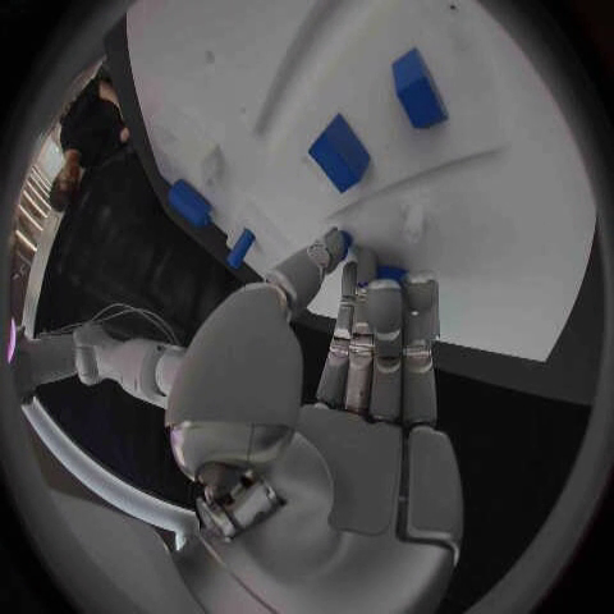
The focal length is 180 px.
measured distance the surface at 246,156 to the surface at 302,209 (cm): 5.5
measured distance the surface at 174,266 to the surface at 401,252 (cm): 72.5
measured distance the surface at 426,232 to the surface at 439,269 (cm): 2.8
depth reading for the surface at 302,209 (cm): 12.4
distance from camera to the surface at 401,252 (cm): 10.6
